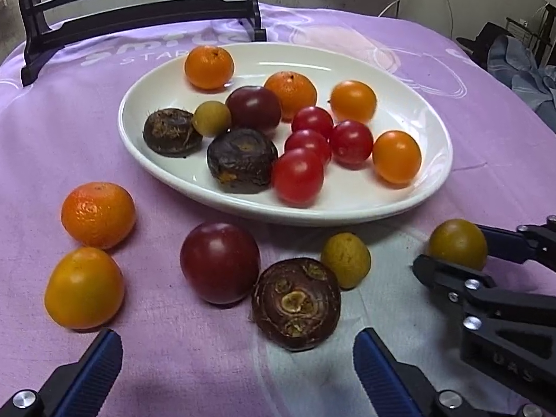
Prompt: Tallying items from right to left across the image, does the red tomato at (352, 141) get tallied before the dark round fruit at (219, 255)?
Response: Yes

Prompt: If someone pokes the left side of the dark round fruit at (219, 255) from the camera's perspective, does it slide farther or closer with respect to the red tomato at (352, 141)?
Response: Closer

